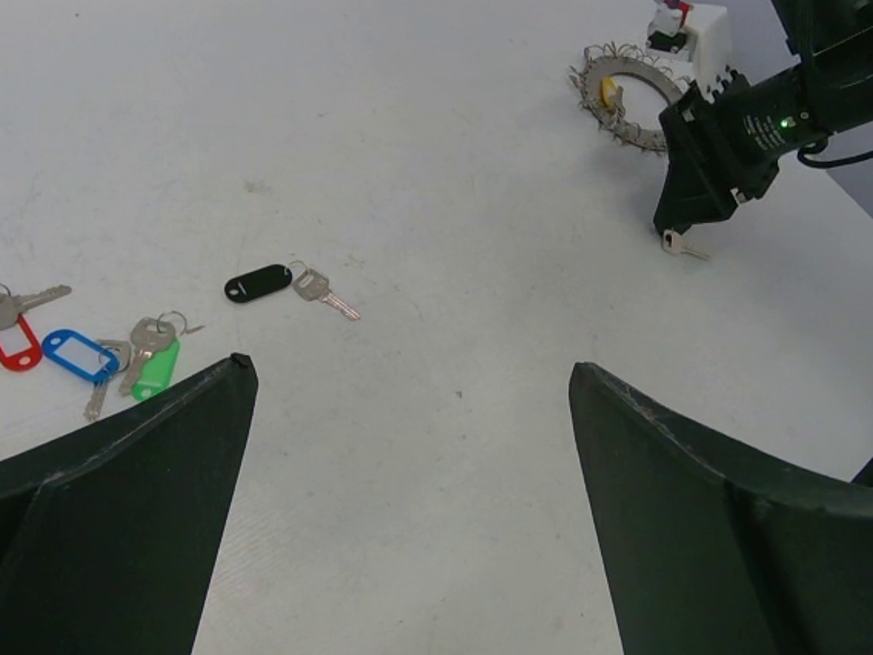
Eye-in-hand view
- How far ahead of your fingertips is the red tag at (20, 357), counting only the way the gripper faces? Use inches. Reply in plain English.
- Counting only the direction the gripper points, the red tag at (20, 357) is ahead of the jaw tips by 4.6 in.
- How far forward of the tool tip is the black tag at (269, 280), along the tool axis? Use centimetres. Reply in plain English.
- The gripper's remaining advance to be level with the black tag at (269, 280) is 20.0 cm.
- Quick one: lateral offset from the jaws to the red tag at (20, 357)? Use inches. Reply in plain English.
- The arm's lateral step to align the jaws with the red tag at (20, 357) is 9.5 in to the left.
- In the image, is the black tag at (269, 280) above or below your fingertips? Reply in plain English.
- In the image, the black tag at (269, 280) is above the fingertips.
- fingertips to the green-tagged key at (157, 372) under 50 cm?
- Yes
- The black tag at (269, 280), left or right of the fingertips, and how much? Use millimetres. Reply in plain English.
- Measured sideways from the fingers, the position of the black tag at (269, 280) is 110 mm to the left.
